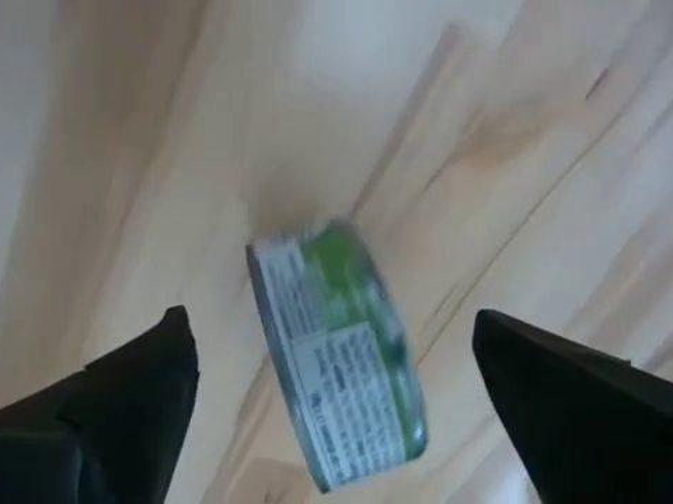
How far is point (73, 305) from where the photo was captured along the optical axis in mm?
171

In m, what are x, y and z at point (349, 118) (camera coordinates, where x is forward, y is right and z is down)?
(0.166, 0.005, -0.048)

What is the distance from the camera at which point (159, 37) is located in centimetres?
14.0

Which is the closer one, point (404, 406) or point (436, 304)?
point (404, 406)

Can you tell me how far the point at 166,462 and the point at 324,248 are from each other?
0.205 feet

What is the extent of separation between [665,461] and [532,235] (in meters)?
0.152

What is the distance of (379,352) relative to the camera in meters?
0.110

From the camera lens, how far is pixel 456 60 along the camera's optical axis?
0.543 feet

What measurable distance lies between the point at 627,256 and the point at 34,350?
0.878 feet

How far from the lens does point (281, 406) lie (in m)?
0.216

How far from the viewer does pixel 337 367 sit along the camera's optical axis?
0.353 ft

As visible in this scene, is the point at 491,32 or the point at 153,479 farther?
the point at 491,32

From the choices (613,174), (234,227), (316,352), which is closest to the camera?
(316,352)

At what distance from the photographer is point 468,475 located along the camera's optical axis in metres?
0.269

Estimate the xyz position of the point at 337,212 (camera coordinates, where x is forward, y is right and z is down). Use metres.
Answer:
(0.180, 0.000, -0.016)

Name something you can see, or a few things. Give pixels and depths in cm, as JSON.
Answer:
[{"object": "green-labelled tin", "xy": [340, 349], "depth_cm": 10.8}]

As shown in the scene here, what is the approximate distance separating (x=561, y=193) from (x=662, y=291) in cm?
8.9

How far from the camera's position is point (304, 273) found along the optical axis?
11.6cm
